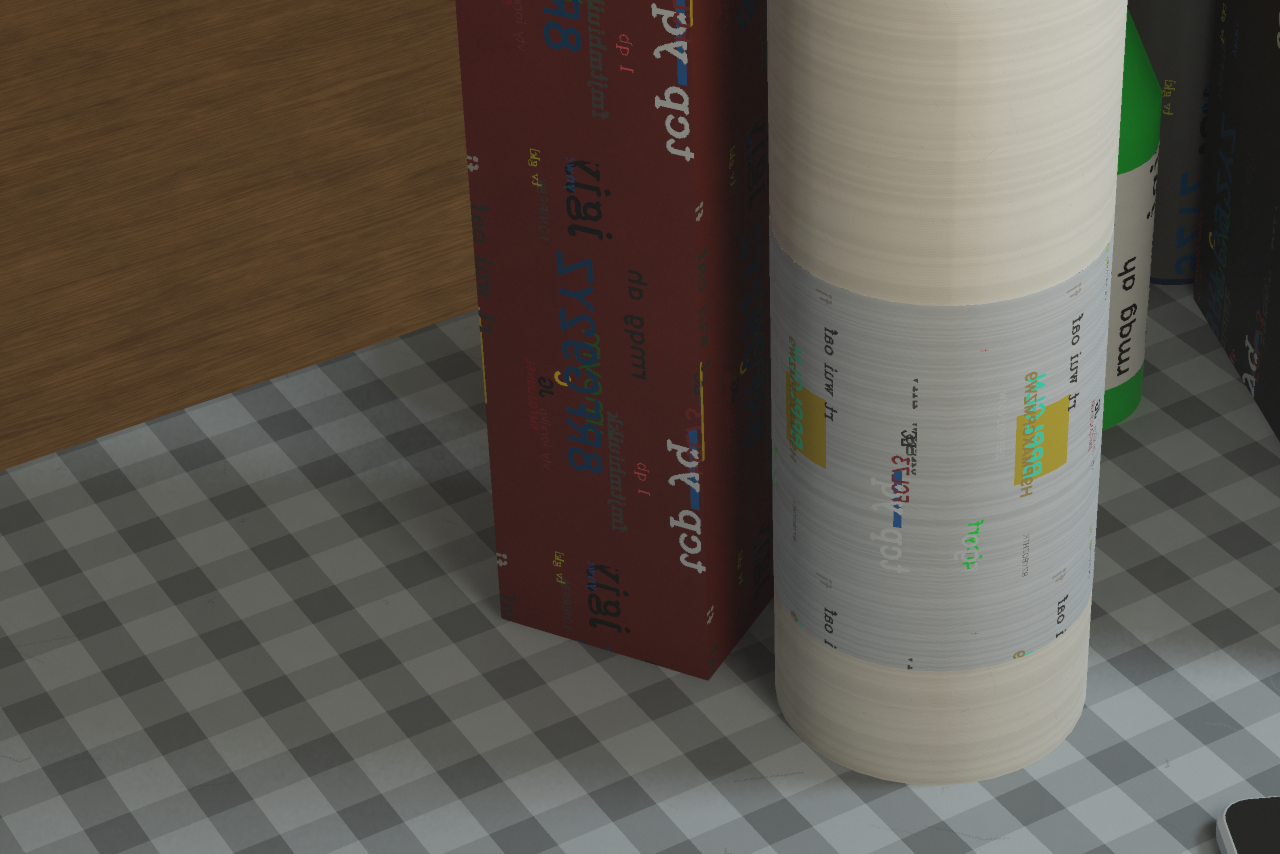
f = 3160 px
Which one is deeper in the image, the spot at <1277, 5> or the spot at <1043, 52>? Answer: It's the spot at <1277, 5>.
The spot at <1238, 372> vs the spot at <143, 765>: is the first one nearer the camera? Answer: no
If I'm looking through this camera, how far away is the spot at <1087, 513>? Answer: It's 838mm away.
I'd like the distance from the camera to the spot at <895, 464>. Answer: About 803mm.
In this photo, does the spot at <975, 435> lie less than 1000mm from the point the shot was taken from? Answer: yes
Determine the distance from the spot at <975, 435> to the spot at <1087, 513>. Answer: 58mm or so.
